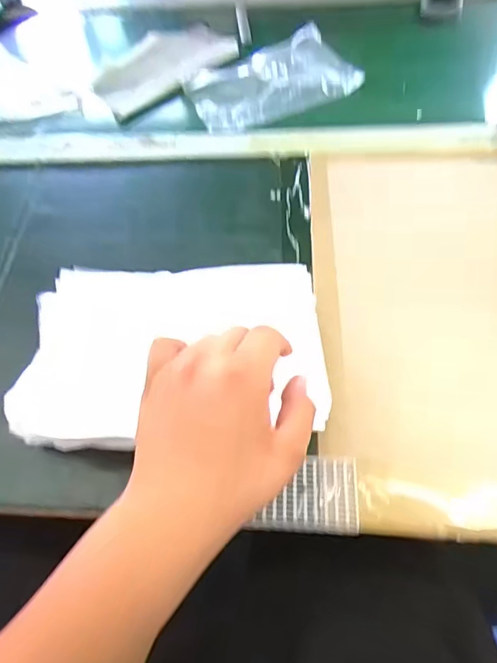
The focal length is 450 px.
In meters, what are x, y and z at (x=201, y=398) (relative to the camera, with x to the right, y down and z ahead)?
(-0.026, 0.037, 0.247)

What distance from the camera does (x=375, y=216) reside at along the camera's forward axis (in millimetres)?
491

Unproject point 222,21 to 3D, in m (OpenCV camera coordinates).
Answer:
(-0.038, -0.458, 0.664)

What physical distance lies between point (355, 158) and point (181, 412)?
1.306 ft

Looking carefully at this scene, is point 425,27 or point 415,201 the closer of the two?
point 415,201

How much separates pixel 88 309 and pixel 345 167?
322 millimetres

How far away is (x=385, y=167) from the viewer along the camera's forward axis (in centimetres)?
51.5

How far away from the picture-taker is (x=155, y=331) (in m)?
0.425

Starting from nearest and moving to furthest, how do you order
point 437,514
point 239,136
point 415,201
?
point 437,514, point 415,201, point 239,136

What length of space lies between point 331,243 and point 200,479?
305 millimetres

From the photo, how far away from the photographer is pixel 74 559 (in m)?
0.259

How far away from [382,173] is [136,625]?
0.483m

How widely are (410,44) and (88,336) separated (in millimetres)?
559

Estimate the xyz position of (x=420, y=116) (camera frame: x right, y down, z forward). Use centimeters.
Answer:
(21.1, -26.4, 55.1)

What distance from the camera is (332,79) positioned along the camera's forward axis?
1.907ft

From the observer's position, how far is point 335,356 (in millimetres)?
402

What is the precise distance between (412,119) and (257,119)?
0.630 feet

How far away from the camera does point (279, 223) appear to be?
1.580ft

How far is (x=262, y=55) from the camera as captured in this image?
2.000 ft

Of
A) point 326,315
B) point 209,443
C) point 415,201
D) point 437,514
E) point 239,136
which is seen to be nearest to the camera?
point 209,443

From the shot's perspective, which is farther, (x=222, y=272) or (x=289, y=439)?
(x=222, y=272)

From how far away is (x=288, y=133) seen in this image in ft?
1.801

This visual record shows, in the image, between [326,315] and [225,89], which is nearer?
[326,315]
